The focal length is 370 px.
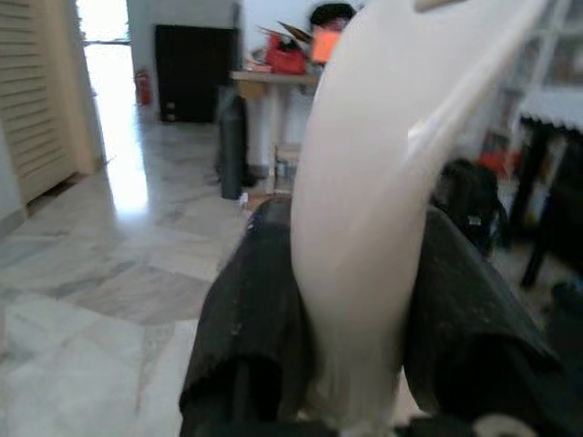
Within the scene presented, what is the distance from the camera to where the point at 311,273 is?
0.060 m

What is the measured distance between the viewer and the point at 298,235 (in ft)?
0.199

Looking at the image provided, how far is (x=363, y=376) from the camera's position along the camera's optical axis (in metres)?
0.066

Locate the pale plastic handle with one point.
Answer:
(383, 182)

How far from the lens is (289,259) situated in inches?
2.66

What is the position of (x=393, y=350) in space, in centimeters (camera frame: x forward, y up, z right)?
(6.6, -2.5, 1.8)

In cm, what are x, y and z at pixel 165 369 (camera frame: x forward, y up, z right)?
(99.1, -42.4, -34.8)

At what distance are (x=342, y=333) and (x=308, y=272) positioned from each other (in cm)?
1.2

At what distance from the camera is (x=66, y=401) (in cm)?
89.0

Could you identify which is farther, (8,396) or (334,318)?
(8,396)

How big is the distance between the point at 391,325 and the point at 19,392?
1166 millimetres

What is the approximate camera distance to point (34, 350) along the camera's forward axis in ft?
3.337

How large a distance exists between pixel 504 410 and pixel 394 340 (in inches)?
1.18

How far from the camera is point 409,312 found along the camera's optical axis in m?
0.066

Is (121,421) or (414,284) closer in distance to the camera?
(414,284)

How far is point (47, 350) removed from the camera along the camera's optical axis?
40.16 inches

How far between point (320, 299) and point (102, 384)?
1.091 meters
